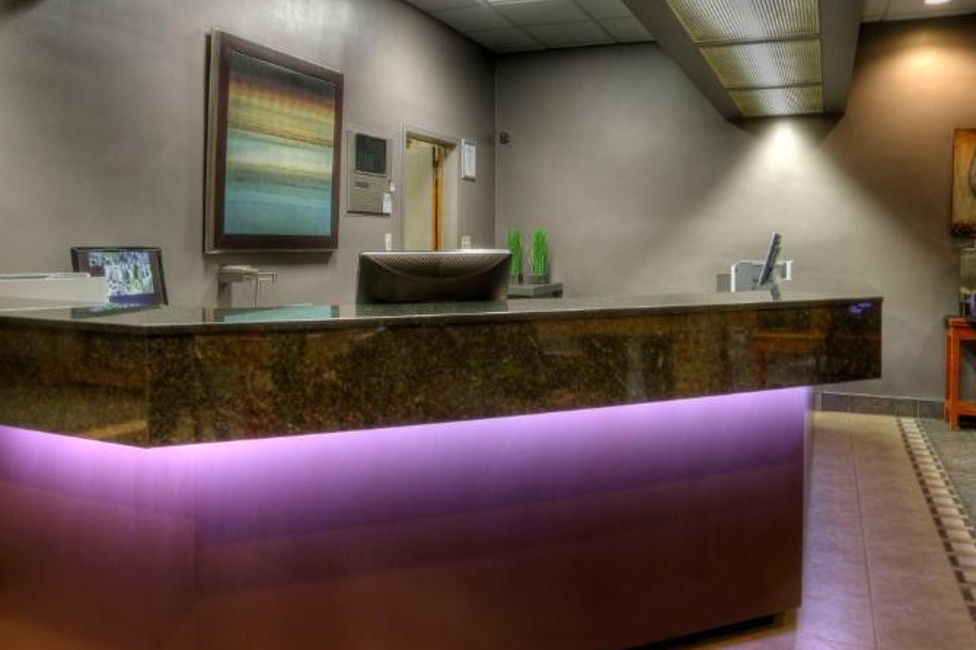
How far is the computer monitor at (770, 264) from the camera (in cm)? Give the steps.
Edge pixels: (779, 232), (761, 289)
Real size: about 28.5 cm
Size in pixels = sqrt((779 - 761)^2 + (289 - 232)^2) = 60 px
Focal length: about 770 px
Depth = focal length * real size / size in pixels = 770 * 28.5 / 60 = 365.8 cm
